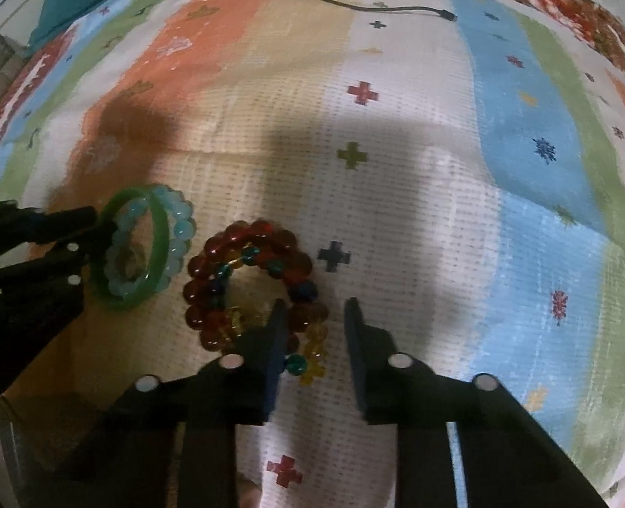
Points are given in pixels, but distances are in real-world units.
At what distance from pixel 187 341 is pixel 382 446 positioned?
0.109m

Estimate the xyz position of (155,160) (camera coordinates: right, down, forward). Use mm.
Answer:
(-104, -60, 159)

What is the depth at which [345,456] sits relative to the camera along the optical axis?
10.9 centimetres

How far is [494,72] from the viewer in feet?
0.554

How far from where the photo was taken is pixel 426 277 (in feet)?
0.424

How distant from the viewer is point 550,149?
0.145 metres

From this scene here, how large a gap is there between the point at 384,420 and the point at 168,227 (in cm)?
14.2

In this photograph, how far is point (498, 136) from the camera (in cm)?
15.0

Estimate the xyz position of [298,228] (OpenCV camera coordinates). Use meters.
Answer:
(-0.007, -0.013, 0.142)

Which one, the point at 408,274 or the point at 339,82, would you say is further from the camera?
the point at 339,82

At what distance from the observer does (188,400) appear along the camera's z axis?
0.064 m

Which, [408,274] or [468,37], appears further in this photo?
[468,37]

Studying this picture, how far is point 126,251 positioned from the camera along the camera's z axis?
14.4cm

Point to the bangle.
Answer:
[135,244]

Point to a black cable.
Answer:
(368, 10)

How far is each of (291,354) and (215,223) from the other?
0.256 feet

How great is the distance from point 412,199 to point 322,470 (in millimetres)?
144

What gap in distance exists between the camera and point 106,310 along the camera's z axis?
13.4 centimetres

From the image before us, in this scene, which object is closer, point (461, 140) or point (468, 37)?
point (461, 140)
